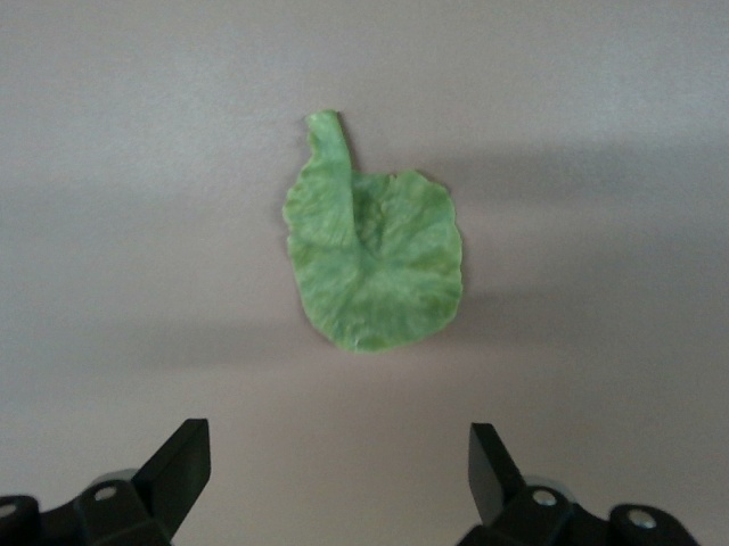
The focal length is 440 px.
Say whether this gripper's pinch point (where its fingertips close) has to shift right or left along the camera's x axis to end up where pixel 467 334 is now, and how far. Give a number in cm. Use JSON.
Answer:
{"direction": "right", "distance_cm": 7.5}

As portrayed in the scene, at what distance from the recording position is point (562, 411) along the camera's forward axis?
0.300 meters

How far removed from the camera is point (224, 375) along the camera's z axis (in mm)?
298

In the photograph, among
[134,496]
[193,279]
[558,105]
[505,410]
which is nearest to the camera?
[134,496]

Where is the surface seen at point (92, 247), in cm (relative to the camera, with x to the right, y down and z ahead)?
(-17.3, -1.9, 27.5)

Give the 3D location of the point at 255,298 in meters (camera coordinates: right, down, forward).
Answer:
(-0.072, 0.013, 0.282)

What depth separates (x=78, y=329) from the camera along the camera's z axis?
29.0cm

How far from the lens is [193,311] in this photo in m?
0.285

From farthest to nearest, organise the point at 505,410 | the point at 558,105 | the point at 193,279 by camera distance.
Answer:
1. the point at 505,410
2. the point at 193,279
3. the point at 558,105

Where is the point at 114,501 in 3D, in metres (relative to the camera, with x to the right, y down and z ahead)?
(-0.059, 0.052, 0.103)

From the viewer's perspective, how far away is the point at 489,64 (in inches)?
9.56

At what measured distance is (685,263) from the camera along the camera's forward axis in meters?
0.271

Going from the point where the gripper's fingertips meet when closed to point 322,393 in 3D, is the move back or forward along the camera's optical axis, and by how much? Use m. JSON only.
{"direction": "forward", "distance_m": 0.136}

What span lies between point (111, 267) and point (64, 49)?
0.413 feet

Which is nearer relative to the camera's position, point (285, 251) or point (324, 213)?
point (324, 213)

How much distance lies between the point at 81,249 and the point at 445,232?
0.227m

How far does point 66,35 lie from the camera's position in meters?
0.242

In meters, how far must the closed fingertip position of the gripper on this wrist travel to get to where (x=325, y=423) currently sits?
0.149

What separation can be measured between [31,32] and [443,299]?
0.909 ft

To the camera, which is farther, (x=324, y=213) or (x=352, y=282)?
(x=352, y=282)

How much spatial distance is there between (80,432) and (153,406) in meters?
0.060

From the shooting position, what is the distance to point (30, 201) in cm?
26.7

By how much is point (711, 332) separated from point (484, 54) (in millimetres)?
228

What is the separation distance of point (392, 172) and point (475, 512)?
0.831ft

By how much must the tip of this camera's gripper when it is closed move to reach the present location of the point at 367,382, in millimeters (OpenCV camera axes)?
(10, 8, 133)

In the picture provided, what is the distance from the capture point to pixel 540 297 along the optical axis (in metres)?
0.279
